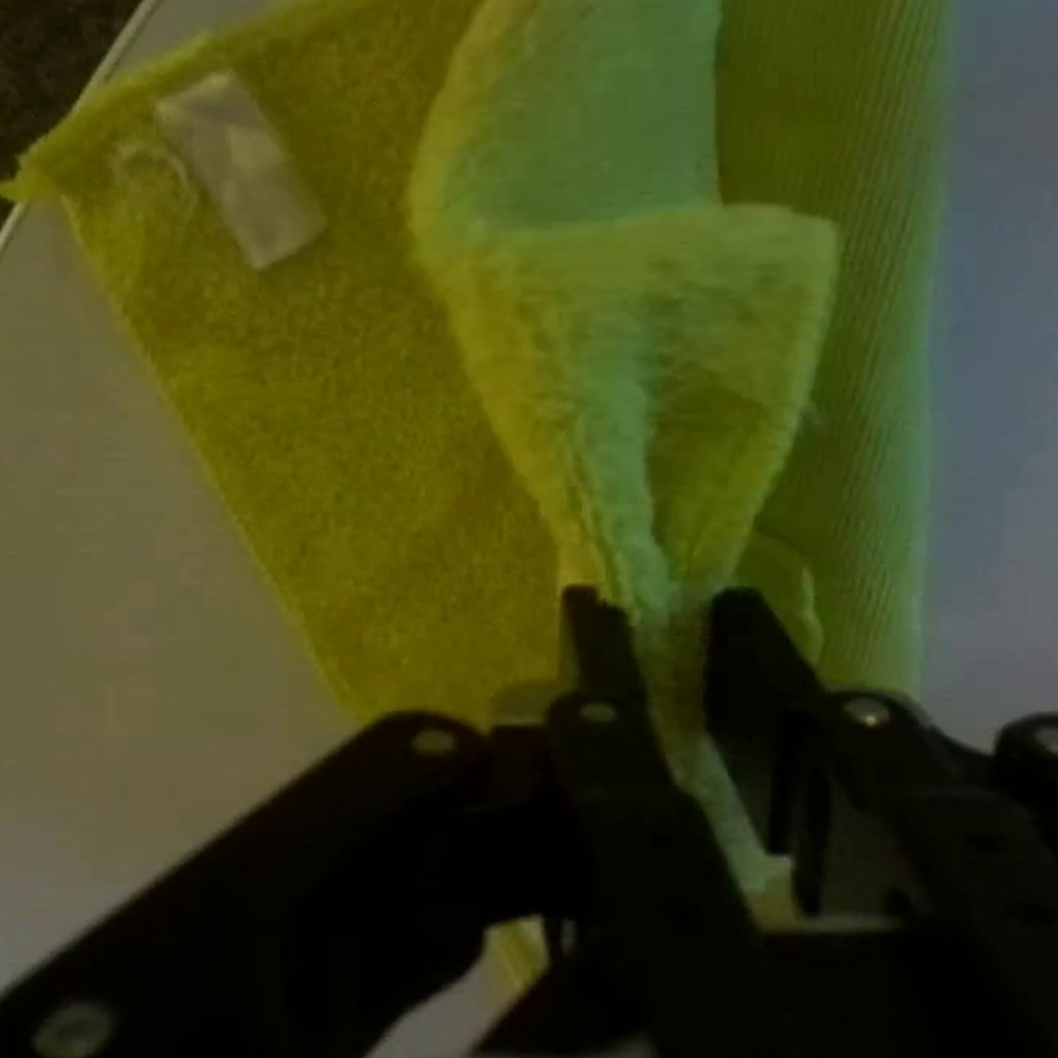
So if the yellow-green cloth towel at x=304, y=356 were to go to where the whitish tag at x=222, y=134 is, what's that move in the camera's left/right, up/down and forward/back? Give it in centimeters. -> 1.3 cm left; 4.1 cm up; 2.5 cm back
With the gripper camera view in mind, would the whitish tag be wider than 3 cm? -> no
